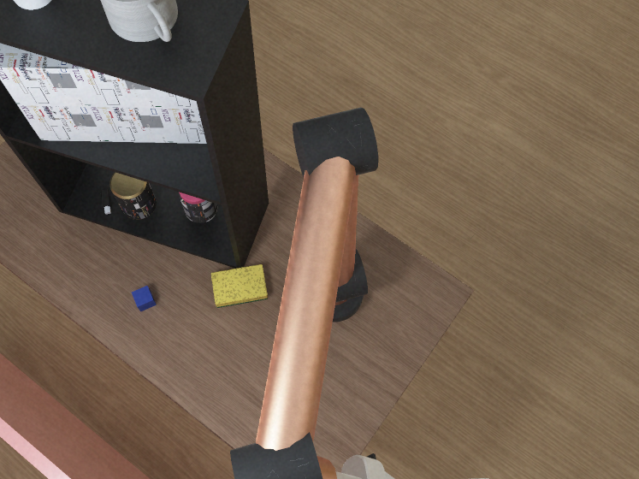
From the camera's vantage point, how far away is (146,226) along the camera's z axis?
151.1 centimetres

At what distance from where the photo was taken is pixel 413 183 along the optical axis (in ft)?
7.894

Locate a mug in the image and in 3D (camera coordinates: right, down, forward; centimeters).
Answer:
[141, 11], at (-21.9, -28.0, 87.4)

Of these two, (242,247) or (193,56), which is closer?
(193,56)

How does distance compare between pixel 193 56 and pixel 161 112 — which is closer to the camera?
pixel 193 56

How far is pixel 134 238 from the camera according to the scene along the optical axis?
1.512 metres

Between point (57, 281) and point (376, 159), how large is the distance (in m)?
0.799

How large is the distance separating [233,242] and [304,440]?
0.545 metres

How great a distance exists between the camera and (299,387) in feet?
2.953

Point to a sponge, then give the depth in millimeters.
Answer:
(239,286), 1448 millimeters

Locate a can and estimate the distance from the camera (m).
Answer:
(133, 196), 1.417 m

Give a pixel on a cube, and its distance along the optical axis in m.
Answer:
[144, 298], 1.426 m

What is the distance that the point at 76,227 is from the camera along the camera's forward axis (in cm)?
151.7

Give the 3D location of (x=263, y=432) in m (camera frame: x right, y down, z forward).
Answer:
(-0.071, 0.242, 0.896)

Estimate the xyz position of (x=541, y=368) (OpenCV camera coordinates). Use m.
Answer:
(0.673, 0.391, 2.180)

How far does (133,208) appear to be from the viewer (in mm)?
1458

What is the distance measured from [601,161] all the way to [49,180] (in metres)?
1.833

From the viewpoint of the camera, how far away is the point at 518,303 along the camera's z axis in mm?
2256

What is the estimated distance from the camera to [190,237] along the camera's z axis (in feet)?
4.932

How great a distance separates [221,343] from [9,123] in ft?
1.861
